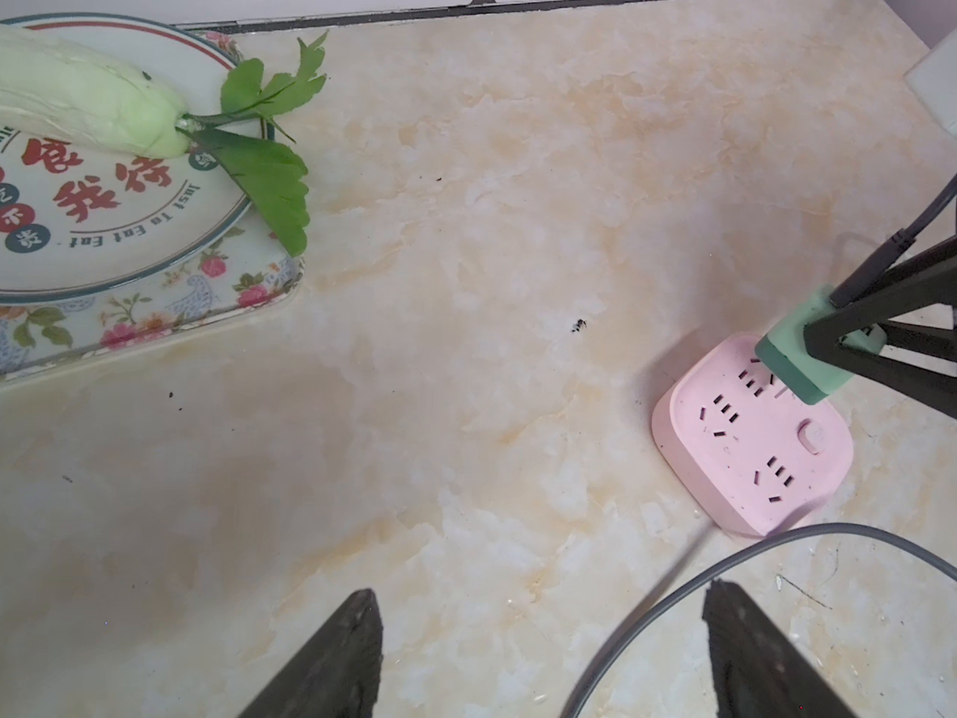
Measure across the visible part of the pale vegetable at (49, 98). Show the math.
Physical size ≈ 5.0 cm
Edge pixels: (40, 135), (65, 40)
Apparent size = √((65 - 40)² + (135 - 40)²) = 98 px
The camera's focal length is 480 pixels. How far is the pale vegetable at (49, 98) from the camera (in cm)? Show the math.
Distance from the camera = focal length × physical size / apparent size = 480 × 5.0 / 98 = 24.5 cm
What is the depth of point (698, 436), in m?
0.264
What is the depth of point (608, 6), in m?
0.469
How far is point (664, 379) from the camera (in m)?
0.308
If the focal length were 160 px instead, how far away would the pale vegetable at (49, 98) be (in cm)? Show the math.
Distance from the camera = focal length × physical size / apparent size = 160 × 5.0 / 98 = 8.2 cm
